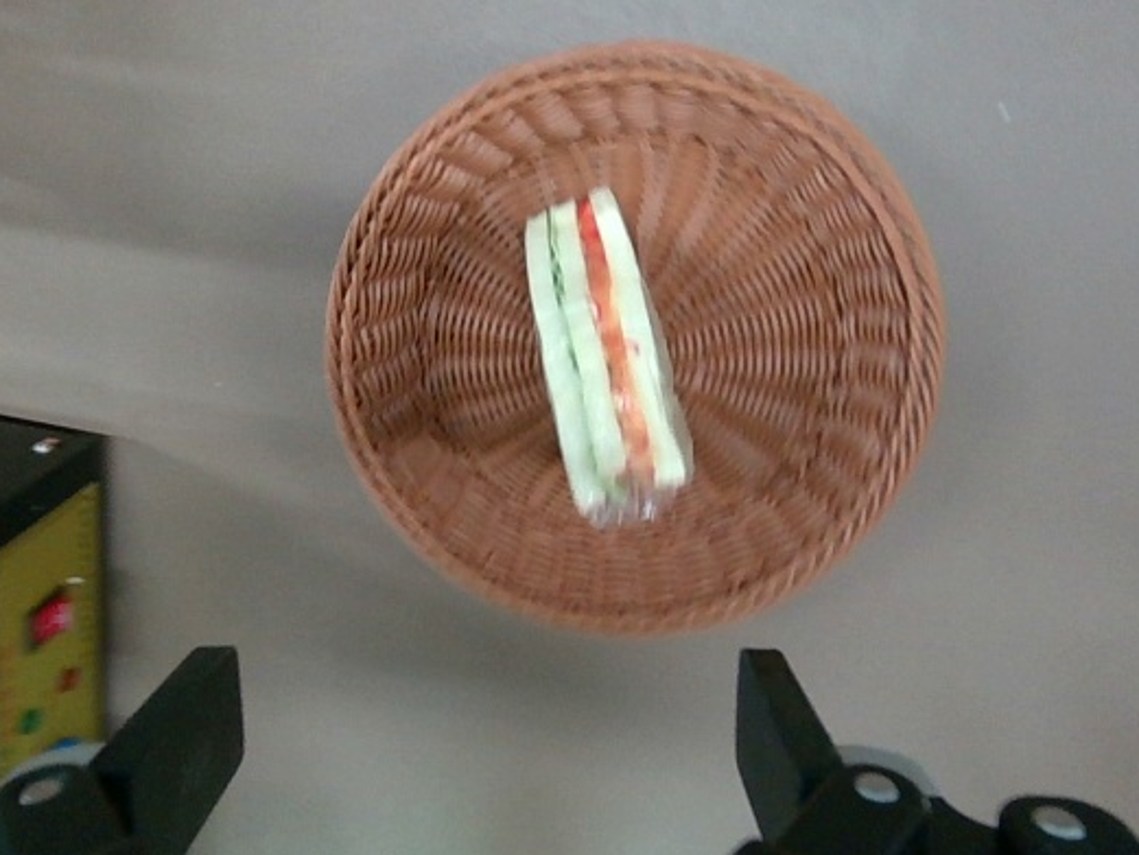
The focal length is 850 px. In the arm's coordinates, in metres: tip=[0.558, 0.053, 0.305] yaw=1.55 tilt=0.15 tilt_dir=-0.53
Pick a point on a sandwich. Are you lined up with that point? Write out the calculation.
Sandwich: pixel (604, 357)
Spot straight below the gripper: (563, 366)
Gap right in the picture ~ 0.018 m
Gap up in the picture ~ 0.004 m
Picture right, in the arm's axes = (cos(yaw), sin(yaw)) = (cos(1.55), sin(1.55)) = (0.021, 1.000)
Picture up, in the arm's axes = (-sin(yaw), cos(yaw)) = (-1.000, 0.021)
Move = gap right * picture right + gap up * picture up = 0.018 * (0.021, 1.000) + 0.004 * (-1.000, 0.021) = (-0.004, 0.018) m
New position = tip + move = (0.558, 0.053) + (-0.004, 0.018) = (0.554, 0.071) m
Distance to move = sqrt((-0.004)**2 + 0.018**2) = 0.018 m
Lined up (within 0.02 m)? 0.018 < 0.02, so yes
